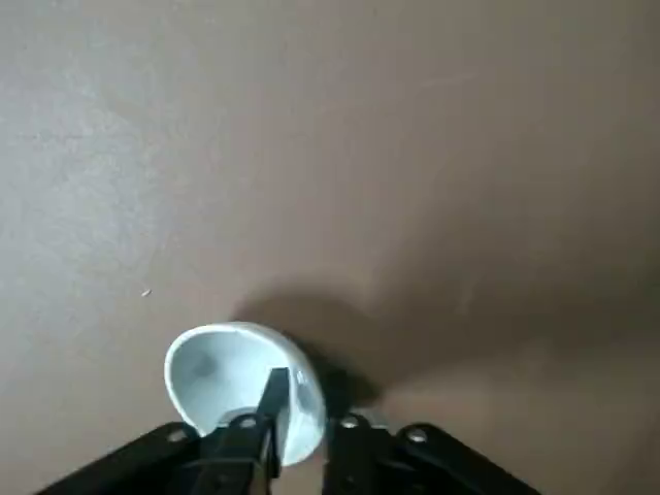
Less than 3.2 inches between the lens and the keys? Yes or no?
I can't find the keys in this picture.
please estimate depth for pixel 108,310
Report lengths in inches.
6.8 inches.
